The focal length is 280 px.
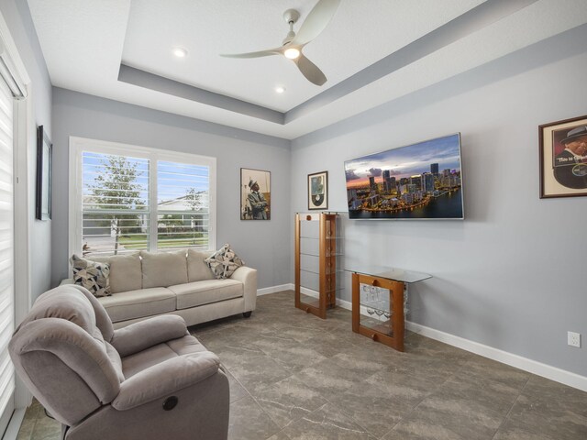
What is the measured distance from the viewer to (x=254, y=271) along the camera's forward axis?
155 inches

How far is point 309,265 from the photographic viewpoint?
477 cm

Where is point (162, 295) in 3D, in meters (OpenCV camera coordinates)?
(-1.49, 0.86, 3.22)

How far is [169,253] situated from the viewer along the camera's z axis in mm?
3846

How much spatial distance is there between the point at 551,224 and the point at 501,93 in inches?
50.8

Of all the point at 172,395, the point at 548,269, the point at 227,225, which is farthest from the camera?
the point at 227,225

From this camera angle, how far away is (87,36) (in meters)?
2.36

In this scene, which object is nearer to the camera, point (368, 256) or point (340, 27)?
point (340, 27)

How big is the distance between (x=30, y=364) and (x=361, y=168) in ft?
11.6

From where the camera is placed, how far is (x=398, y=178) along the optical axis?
11.1 feet

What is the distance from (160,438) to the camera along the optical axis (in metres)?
1.33

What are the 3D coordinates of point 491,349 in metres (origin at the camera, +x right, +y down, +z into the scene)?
(1.92, 1.26, 2.74)

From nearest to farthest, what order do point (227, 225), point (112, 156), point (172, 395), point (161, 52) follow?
1. point (172, 395)
2. point (161, 52)
3. point (112, 156)
4. point (227, 225)

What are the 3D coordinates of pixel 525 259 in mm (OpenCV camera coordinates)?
(2089, 360, 2553)

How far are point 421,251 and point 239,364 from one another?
235 cm

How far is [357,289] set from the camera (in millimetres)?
3393

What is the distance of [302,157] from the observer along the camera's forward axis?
16.8 feet

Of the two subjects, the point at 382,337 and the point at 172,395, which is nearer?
the point at 172,395

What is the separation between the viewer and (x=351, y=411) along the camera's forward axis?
2.02 metres

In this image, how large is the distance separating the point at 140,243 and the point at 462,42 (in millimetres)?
4219

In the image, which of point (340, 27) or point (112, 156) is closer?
point (340, 27)

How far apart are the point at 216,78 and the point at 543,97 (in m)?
3.27

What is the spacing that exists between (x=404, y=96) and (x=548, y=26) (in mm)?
1395
